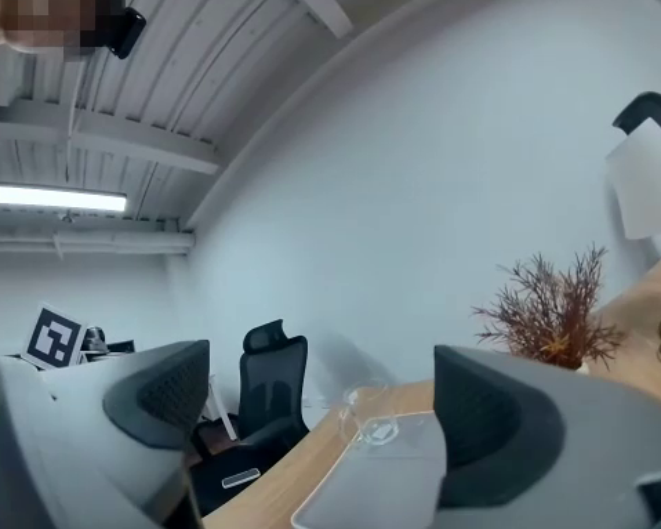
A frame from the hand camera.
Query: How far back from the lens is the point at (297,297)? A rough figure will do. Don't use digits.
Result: one hundred fifty centimetres
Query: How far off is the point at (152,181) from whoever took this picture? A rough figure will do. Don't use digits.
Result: one hundred eighty-five centimetres
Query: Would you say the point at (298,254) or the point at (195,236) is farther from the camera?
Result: the point at (195,236)
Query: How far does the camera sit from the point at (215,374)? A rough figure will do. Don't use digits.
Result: two hundred forty-two centimetres
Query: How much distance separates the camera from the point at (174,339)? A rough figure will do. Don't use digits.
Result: two hundred forty-nine centimetres
